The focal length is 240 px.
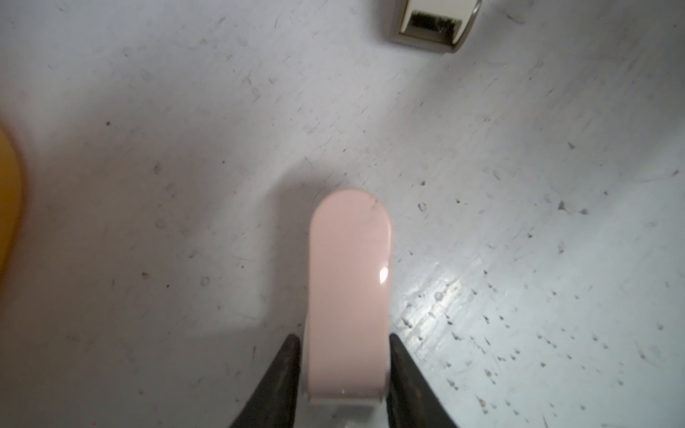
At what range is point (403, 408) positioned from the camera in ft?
0.230

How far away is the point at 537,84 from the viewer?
105 millimetres

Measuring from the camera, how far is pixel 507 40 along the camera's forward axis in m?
0.106

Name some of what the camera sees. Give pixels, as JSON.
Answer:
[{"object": "pink stapler", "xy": [350, 281]}]

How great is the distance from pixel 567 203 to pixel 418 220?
0.064 m

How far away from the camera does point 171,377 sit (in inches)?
3.79

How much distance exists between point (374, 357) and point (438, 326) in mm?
45

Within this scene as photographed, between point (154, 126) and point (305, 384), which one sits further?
point (154, 126)

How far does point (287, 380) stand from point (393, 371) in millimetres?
35

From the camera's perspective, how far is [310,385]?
67 mm

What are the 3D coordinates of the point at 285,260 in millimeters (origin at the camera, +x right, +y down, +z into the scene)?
(-23, 20, 100)

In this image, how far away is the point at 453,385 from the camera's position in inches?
3.86

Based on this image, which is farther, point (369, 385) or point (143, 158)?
point (143, 158)

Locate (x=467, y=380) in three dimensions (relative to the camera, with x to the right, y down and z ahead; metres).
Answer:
(0.052, 0.065, 0.098)

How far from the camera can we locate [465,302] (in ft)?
0.327

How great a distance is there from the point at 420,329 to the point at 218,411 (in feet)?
0.284

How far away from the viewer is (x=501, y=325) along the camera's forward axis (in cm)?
9.9
